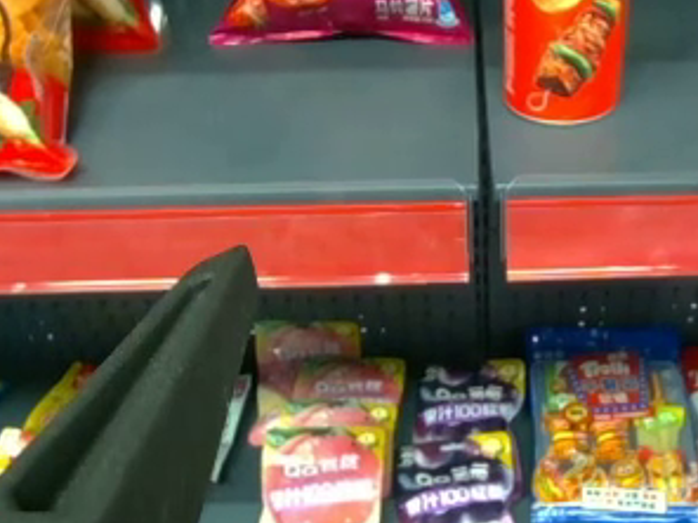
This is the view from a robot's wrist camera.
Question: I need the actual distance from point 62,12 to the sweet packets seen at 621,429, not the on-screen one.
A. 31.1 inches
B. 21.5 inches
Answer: B

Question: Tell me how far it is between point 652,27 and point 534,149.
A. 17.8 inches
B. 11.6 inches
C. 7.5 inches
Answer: C

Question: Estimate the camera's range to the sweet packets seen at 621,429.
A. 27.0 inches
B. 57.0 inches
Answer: A

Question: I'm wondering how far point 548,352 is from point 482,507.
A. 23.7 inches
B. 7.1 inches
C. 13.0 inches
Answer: B

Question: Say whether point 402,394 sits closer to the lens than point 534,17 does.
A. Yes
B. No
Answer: B

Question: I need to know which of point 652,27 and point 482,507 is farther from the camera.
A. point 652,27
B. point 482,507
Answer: B

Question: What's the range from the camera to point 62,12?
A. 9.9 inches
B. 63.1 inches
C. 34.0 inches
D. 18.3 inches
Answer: D

